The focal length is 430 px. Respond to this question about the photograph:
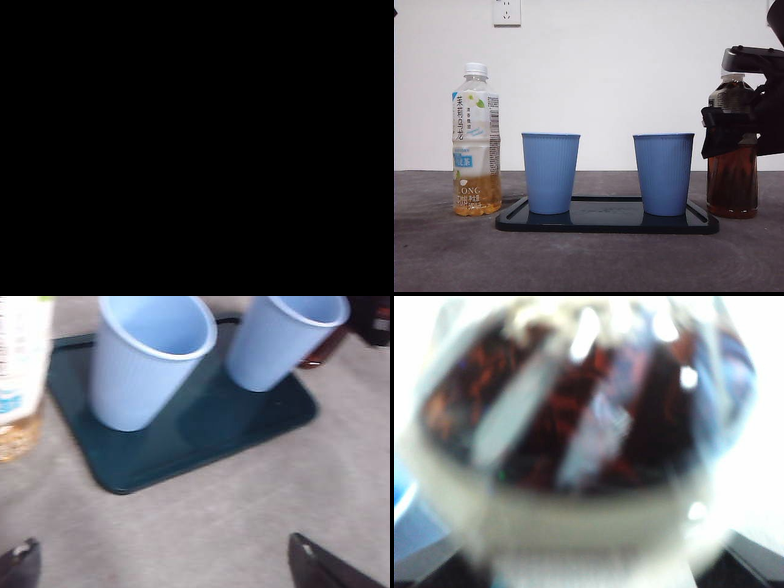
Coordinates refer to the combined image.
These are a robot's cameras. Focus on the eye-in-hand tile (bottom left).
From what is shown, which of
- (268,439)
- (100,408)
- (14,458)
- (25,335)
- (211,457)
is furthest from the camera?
(268,439)

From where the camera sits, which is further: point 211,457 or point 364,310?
point 364,310

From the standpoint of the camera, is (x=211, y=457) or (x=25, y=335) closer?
(x=25, y=335)

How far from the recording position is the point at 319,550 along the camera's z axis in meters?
0.112

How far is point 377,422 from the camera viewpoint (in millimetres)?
508

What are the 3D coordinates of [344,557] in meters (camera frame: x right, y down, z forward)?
(0.130, 0.101, 0.387)

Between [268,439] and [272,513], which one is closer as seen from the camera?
[272,513]

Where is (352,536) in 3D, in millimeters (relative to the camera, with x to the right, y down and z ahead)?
(142, 86, 403)

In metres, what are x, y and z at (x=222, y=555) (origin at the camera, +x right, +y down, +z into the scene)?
(0.022, 0.090, 0.343)

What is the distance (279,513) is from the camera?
0.386m

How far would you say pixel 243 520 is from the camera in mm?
368

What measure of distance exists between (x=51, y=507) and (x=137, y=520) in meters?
0.065

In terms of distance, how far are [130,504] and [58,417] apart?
95 mm

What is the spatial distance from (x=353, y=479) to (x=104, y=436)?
254 millimetres

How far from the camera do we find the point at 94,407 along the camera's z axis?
35.6cm

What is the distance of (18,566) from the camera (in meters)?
0.103

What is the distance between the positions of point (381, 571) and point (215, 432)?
19.1 cm

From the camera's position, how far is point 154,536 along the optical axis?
0.330 metres

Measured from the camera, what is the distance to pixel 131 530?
0.325m

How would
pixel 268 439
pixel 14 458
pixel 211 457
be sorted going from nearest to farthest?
pixel 14 458 < pixel 211 457 < pixel 268 439

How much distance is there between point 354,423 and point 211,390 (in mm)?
174

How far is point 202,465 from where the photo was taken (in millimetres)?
375

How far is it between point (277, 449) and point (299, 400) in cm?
7.3
